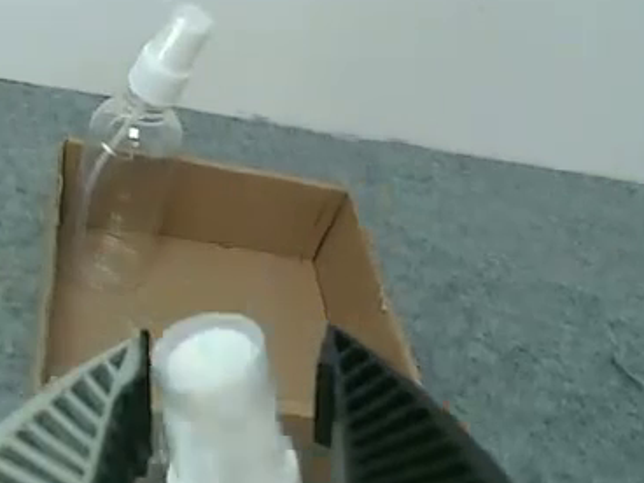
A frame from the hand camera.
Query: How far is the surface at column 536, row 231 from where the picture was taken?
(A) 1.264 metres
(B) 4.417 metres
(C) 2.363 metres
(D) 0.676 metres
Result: (D) 0.676 metres
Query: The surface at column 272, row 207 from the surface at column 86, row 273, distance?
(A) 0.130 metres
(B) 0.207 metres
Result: (A) 0.130 metres
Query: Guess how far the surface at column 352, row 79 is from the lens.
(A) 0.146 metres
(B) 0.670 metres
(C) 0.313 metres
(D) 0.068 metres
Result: (B) 0.670 metres
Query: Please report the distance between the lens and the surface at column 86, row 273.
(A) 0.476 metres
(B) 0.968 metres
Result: (A) 0.476 metres
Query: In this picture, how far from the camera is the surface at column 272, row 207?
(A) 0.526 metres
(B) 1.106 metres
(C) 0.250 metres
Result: (A) 0.526 metres
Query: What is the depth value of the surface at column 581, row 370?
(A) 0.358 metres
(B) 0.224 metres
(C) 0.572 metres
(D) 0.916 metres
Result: (C) 0.572 metres
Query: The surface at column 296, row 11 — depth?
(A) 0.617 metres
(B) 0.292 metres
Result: (A) 0.617 metres
